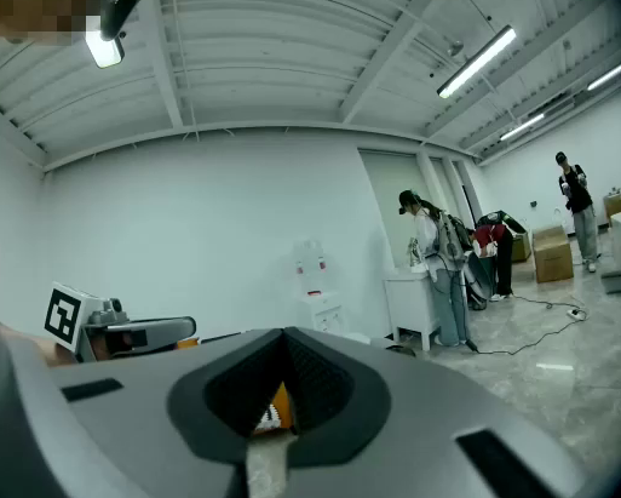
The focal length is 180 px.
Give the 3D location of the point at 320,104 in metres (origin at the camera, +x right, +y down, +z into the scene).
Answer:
(0.169, -1.738, 1.844)

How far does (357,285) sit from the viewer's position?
6.451 feet

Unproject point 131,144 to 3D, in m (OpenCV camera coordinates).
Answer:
(-1.971, -1.161, 1.248)

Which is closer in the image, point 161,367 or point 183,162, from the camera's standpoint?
point 161,367

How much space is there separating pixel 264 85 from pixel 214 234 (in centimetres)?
158.1

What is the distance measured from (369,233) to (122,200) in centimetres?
272.3

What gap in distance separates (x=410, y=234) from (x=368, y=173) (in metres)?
1.102

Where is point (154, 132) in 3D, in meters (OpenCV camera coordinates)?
(-1.533, -1.166, 1.202)

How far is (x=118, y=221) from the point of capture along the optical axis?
116.3cm

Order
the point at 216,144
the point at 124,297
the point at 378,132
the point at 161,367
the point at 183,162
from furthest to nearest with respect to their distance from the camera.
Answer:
the point at 378,132
the point at 216,144
the point at 183,162
the point at 124,297
the point at 161,367

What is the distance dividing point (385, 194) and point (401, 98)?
1377 mm

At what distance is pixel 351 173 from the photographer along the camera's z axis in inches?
85.60

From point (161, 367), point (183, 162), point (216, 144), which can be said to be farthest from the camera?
point (216, 144)

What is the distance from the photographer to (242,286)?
5.071 feet

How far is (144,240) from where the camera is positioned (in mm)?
1261

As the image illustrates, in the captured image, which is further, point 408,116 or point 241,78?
point 408,116

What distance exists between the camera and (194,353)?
0.072 meters

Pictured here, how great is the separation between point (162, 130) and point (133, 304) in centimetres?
172.8

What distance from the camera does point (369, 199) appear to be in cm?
220.9

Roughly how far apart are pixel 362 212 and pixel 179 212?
198.3cm

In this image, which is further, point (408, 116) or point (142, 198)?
point (408, 116)

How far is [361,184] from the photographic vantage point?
86.56 inches

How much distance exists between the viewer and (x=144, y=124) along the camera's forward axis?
1.137m
